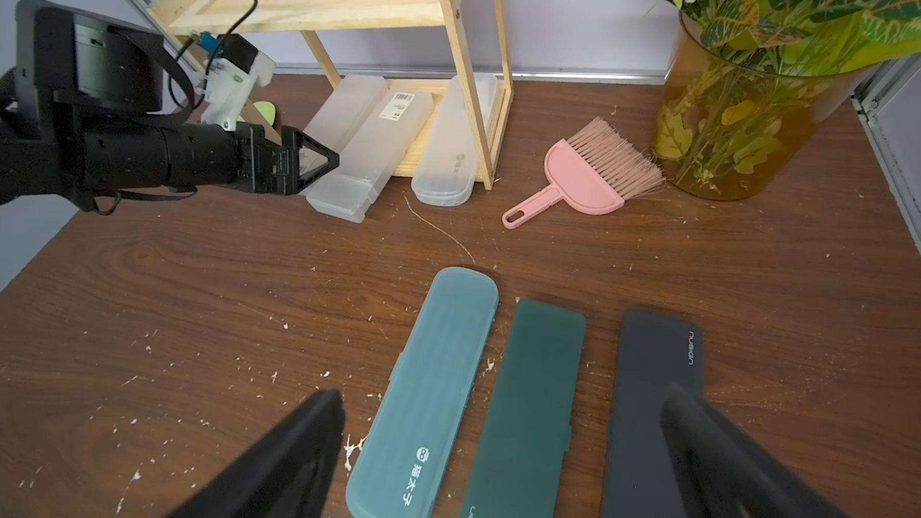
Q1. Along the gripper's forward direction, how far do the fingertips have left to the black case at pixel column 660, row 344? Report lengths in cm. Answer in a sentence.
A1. The remaining forward travel before the fingers are even with the black case at pixel column 660, row 344 is 17.1 cm.

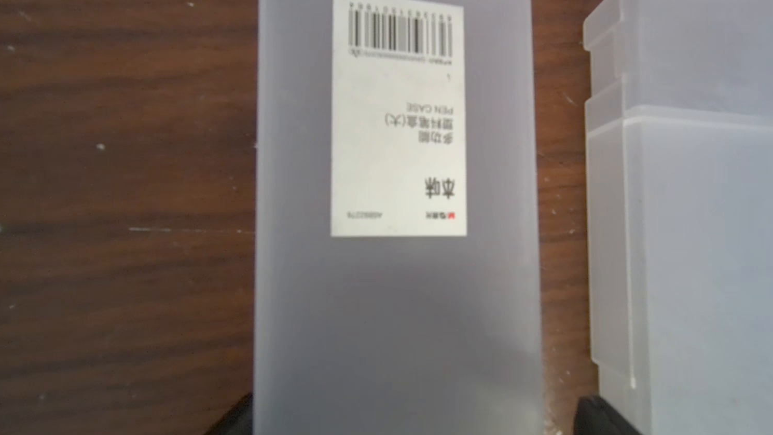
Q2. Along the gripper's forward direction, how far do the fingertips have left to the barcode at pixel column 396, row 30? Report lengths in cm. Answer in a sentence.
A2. The remaining forward travel before the fingers are even with the barcode at pixel column 396, row 30 is 3.2 cm.

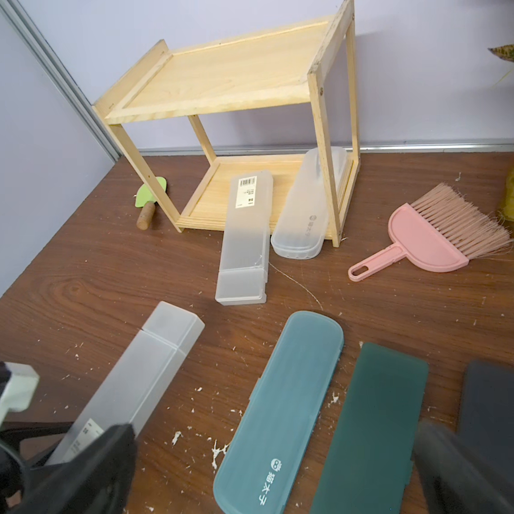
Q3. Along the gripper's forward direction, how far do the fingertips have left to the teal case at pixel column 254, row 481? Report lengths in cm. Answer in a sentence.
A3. The remaining forward travel before the fingers are even with the teal case at pixel column 254, row 481 is 12.2 cm.

